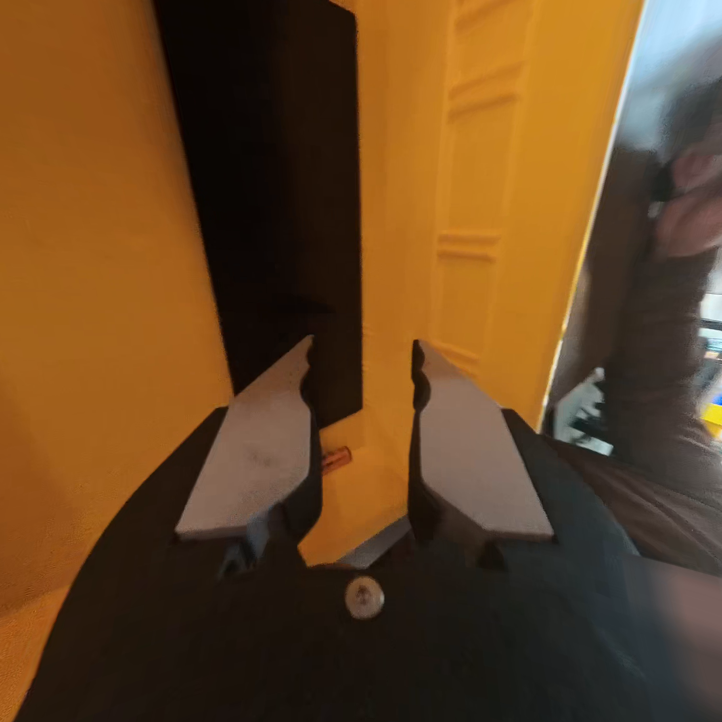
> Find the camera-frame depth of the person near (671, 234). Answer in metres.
0.354
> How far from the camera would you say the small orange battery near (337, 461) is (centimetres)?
19.6
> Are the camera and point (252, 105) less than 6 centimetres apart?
No
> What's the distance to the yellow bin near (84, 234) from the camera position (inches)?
4.3
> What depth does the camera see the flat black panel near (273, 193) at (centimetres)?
13.8
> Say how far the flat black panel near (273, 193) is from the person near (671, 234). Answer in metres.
0.440
